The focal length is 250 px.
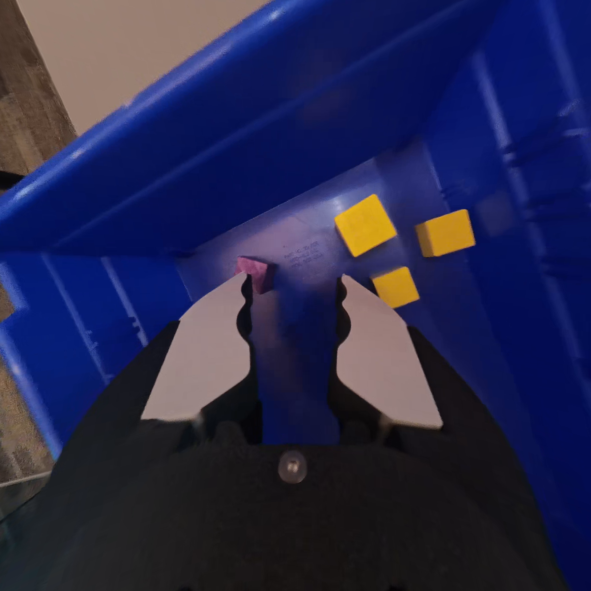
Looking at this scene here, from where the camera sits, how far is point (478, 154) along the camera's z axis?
0.11 metres

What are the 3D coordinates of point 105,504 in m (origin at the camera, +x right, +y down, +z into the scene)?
(-0.033, 0.037, 0.043)

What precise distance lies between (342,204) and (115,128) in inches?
4.70

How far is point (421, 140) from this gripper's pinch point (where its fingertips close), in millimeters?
110

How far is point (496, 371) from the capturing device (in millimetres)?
156

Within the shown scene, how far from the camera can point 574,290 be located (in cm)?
9.4

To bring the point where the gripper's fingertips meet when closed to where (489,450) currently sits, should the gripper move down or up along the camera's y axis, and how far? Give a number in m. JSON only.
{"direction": "down", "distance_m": 0.045}

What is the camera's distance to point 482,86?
96 mm

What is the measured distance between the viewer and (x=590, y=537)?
0.458ft

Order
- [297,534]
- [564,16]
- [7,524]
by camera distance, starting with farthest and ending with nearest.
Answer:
[7,524], [564,16], [297,534]

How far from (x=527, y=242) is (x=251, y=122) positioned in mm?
122

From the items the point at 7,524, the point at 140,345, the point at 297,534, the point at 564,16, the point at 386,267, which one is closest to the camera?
the point at 297,534

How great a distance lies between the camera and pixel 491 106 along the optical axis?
3.80 inches

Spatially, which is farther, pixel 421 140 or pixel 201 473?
pixel 421 140

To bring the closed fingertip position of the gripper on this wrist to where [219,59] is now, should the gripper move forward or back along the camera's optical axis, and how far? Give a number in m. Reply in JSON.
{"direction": "back", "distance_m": 0.079}

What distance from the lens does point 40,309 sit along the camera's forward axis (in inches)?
4.09

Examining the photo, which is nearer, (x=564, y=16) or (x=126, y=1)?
(x=564, y=16)

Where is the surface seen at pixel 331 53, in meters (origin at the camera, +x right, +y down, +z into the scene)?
(0.011, -0.072, 0.073)

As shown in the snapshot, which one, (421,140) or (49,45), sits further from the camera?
(49,45)

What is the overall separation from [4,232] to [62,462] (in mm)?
90

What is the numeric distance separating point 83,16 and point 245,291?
233mm

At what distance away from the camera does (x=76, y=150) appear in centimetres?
7.5

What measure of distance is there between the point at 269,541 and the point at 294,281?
14.0cm

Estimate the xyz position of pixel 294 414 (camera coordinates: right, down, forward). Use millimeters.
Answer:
(-1, 90, 186)

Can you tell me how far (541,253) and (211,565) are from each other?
0.14 meters

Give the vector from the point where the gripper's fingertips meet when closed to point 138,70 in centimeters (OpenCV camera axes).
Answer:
(-10.8, -14.6, 2.7)

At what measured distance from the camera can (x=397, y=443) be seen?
0.06m
